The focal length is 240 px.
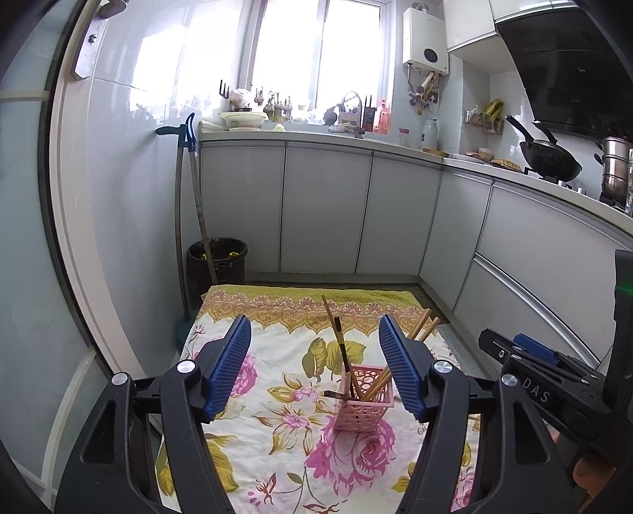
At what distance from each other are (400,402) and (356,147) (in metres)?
1.013

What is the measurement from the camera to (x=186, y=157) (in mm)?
829

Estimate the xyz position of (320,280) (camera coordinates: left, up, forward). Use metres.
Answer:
(-0.022, -0.115, 1.311)

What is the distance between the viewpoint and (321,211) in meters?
1.144

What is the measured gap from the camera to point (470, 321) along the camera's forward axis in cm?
89.3

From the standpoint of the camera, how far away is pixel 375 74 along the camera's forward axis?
1410 millimetres

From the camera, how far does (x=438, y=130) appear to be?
1422 millimetres

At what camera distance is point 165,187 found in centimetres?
68.3

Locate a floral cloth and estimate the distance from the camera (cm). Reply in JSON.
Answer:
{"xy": [284, 418], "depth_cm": 33.9}

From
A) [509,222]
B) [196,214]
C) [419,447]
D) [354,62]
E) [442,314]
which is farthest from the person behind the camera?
[354,62]

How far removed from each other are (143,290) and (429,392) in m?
0.744

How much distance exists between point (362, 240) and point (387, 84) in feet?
4.044

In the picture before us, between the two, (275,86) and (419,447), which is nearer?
(419,447)

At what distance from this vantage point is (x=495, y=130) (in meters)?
1.114

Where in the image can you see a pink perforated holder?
(362,399)

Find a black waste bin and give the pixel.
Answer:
(217, 259)

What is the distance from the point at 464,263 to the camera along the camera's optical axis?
37.90 inches

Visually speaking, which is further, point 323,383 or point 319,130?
point 319,130

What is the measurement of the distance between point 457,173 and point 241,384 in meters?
1.197

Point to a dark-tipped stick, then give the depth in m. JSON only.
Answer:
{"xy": [341, 347], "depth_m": 0.335}

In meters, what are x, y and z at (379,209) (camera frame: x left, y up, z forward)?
(-0.311, 0.245, 1.169)
